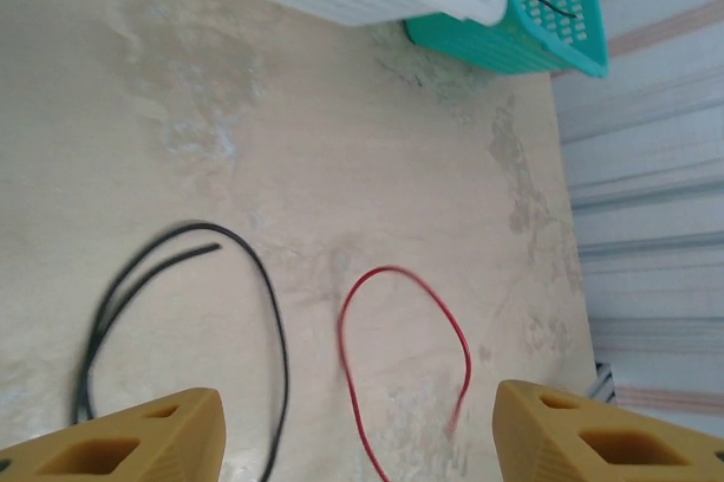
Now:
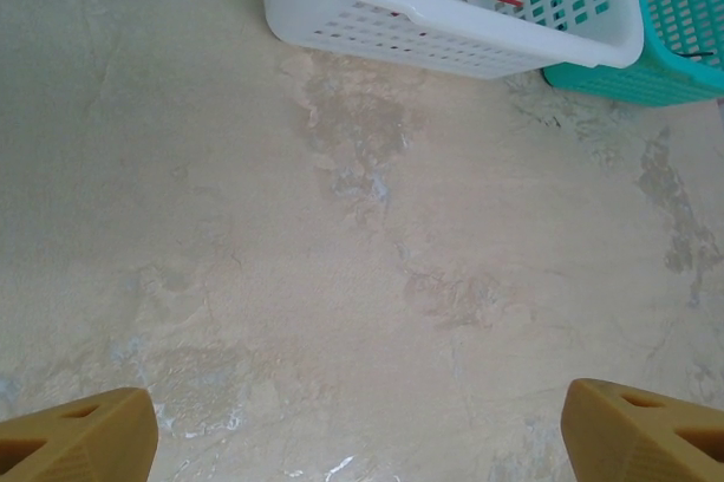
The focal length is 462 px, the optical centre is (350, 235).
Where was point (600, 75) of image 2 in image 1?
[462, 34]
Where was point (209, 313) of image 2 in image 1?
out of view
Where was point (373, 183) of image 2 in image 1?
[218, 139]
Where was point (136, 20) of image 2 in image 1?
out of view
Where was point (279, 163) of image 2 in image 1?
[85, 108]
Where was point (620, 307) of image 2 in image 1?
[473, 269]
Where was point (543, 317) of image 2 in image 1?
[405, 285]
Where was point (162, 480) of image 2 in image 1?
out of view
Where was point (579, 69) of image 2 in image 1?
[445, 23]
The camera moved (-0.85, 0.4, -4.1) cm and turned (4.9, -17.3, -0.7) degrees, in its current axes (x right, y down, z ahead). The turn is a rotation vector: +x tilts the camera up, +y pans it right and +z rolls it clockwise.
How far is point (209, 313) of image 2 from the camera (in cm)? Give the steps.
Match in image 1: out of view, so can't triangulate
Estimated depth ≈ 23.5 cm
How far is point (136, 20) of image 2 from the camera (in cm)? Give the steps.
Match in image 1: out of view, so can't triangulate
Estimated depth ≈ 24.3 cm
